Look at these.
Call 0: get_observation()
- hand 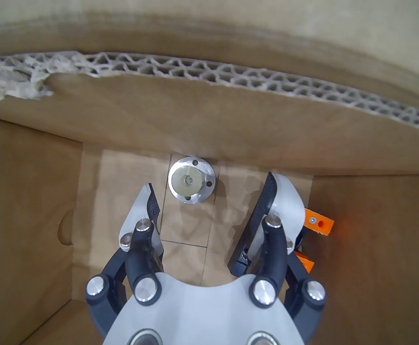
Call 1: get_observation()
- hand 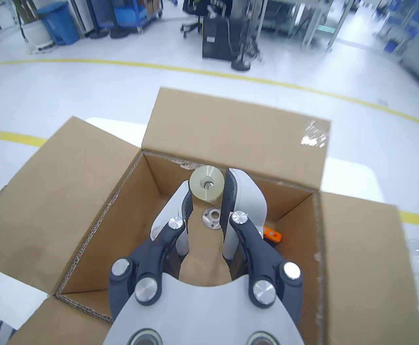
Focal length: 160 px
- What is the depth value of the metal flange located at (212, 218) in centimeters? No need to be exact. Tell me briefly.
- The metal flange located at (212, 218) sits about 36 centimetres away.
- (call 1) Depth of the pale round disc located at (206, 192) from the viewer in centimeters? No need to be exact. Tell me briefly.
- Roughly 12 centimetres.
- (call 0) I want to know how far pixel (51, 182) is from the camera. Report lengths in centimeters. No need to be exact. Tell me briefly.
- About 16 centimetres.
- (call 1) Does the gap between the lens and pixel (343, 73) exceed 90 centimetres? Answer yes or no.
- Yes
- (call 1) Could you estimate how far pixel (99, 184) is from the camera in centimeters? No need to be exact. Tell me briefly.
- I'd estimate 22 centimetres.
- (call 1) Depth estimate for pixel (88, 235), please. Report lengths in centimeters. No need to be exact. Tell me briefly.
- Approximately 20 centimetres.
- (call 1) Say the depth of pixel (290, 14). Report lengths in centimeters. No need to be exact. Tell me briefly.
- About 240 centimetres from the camera.
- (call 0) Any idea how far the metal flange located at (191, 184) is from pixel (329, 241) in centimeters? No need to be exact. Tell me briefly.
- I'd say 15 centimetres.
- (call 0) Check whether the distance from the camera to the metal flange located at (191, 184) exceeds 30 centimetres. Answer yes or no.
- No
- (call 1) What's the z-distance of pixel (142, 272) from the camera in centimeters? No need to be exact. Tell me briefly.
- I'd say 6 centimetres.
